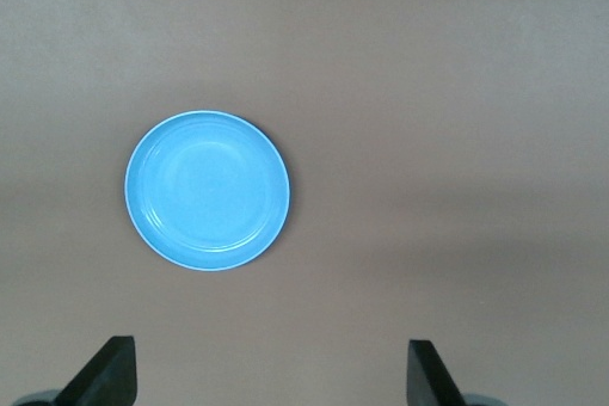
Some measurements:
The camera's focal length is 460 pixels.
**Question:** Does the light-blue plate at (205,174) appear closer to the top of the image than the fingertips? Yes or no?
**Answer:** yes

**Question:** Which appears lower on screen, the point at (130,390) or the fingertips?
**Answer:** the point at (130,390)

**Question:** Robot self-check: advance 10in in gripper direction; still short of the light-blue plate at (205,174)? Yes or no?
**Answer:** yes

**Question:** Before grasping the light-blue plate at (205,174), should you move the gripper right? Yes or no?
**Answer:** no

